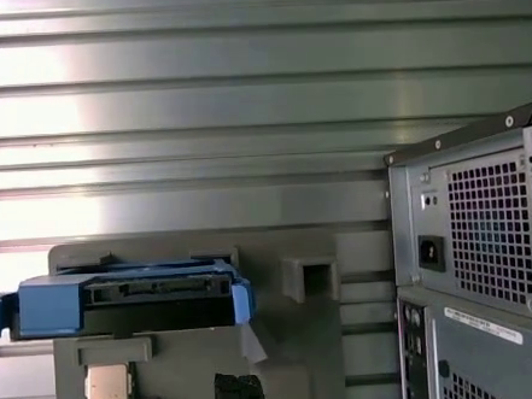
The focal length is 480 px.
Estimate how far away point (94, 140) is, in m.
0.368
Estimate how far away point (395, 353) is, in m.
0.367
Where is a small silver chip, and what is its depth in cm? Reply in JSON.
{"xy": [109, 382], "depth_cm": 34.6}
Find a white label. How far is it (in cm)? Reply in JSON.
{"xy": [481, 324], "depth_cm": 25.2}
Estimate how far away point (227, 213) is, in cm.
36.7
